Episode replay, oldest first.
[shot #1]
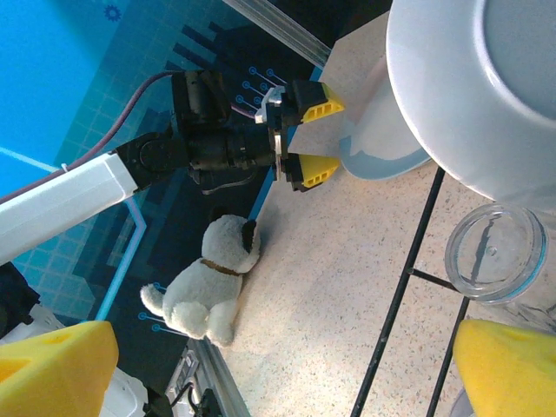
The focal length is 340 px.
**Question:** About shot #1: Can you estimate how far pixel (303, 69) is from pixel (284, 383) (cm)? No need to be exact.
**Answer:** about 70 cm

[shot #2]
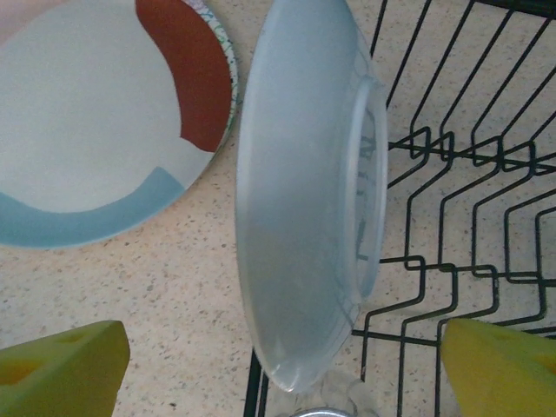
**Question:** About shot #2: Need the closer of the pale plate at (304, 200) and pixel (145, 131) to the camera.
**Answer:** the pale plate at (304, 200)

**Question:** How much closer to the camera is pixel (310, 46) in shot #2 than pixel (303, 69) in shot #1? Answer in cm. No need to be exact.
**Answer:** 72 cm

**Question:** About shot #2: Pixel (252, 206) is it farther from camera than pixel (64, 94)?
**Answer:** no

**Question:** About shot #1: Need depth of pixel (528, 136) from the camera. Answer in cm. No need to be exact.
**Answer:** about 19 cm

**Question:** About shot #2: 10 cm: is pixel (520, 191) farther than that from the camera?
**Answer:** yes

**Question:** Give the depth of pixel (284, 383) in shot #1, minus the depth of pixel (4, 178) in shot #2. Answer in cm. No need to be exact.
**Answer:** 19 cm

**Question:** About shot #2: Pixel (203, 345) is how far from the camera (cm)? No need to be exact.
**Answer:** about 25 cm

